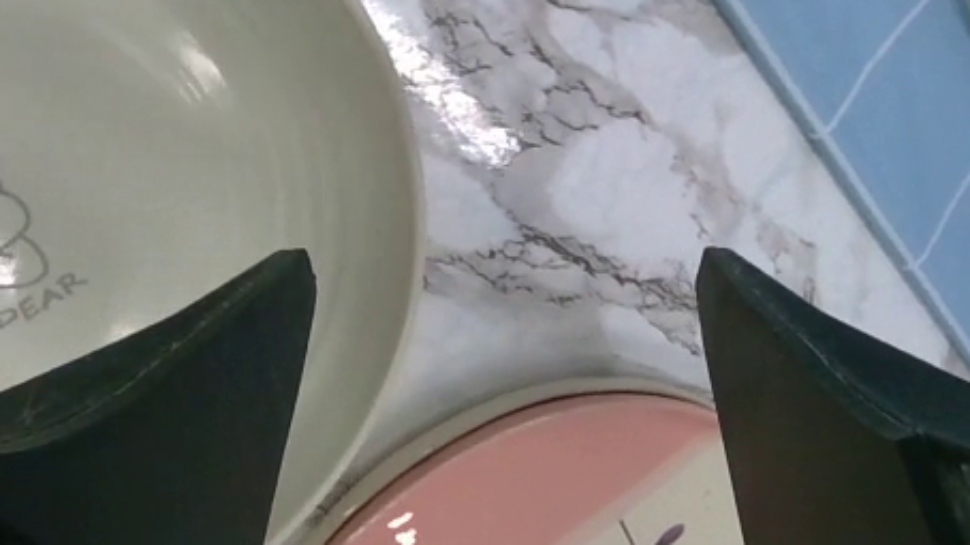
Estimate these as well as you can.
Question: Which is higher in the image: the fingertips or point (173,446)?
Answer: The fingertips

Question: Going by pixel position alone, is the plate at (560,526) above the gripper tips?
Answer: No

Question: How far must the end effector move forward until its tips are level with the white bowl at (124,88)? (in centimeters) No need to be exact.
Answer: 5 cm

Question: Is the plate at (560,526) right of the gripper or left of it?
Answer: Right

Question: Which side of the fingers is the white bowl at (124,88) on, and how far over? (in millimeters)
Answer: Left by 84 mm

